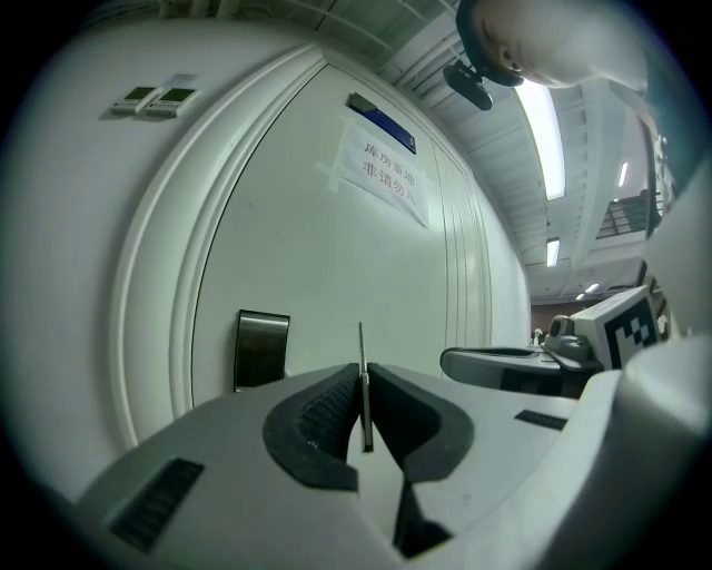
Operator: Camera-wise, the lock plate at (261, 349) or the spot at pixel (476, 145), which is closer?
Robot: the lock plate at (261, 349)
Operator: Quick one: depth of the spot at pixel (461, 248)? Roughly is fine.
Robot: 588 mm
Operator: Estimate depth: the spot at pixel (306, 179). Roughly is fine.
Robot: 269 mm
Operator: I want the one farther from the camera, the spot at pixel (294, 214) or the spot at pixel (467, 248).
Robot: the spot at pixel (467, 248)
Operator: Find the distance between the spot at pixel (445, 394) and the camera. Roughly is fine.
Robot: 61 mm
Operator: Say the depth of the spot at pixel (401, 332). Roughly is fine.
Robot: 356 mm
